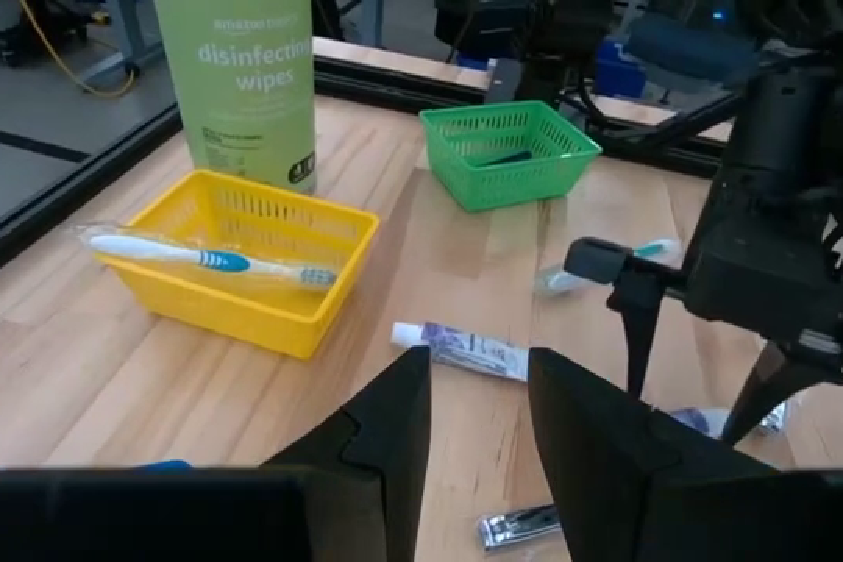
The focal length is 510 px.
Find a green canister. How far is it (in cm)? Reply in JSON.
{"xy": [236, 39], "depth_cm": 34.4}
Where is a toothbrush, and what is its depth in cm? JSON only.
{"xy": [117, 244], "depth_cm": 30.6}
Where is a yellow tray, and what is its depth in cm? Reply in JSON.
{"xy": [222, 211], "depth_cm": 40.0}
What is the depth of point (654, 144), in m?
0.594
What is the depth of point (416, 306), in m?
0.389
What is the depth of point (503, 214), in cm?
49.2
